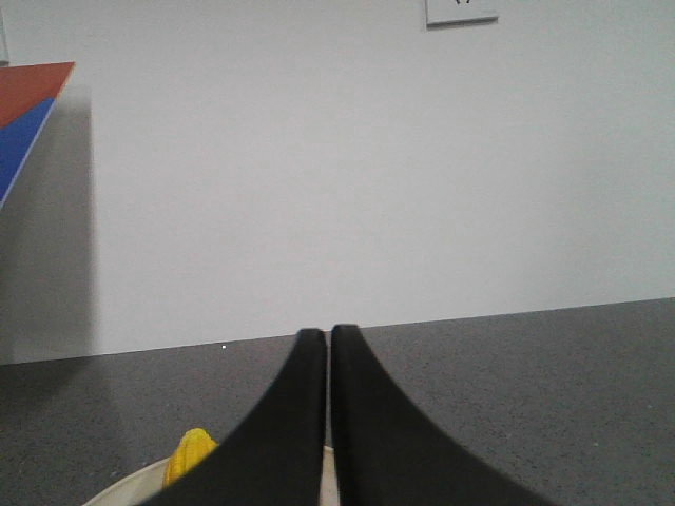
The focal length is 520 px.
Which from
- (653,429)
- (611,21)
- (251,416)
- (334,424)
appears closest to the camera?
(251,416)

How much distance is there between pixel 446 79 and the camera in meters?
0.622

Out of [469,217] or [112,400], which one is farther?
[469,217]

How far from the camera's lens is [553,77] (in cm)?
62.4

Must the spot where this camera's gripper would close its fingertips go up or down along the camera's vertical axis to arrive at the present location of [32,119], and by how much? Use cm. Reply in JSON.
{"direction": "up", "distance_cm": 14.1}

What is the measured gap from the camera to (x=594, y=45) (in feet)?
2.035

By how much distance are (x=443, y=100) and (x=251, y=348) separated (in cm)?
37.1

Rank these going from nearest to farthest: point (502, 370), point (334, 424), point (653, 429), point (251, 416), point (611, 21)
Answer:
point (251, 416), point (334, 424), point (653, 429), point (502, 370), point (611, 21)

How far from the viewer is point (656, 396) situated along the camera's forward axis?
42.1 cm

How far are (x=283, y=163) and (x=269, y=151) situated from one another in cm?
2.2

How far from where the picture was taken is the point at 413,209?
643mm

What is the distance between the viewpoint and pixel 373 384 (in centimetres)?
8.8

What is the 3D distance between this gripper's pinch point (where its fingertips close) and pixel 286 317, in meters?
0.543

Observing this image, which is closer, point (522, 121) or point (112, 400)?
point (112, 400)

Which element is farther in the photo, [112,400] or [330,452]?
[112,400]

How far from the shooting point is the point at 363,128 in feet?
2.057

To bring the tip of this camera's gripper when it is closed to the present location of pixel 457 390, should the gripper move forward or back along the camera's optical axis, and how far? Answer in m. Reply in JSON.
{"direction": "forward", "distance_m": 0.341}

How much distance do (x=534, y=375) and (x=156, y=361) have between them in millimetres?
403

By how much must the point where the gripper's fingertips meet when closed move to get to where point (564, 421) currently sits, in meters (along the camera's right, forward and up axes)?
(0.183, 0.279, -0.114)

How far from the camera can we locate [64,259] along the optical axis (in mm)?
643

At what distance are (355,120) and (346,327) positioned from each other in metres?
0.535

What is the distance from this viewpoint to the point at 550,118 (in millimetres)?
631

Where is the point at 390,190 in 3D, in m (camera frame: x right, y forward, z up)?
(0.082, 0.639, 0.052)

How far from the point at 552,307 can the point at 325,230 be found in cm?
30.4

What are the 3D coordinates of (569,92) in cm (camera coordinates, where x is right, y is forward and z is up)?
(29.3, 62.7, 16.9)

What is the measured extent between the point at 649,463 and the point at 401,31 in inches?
19.24

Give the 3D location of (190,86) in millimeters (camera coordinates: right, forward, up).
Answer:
(-158, 614, 172)
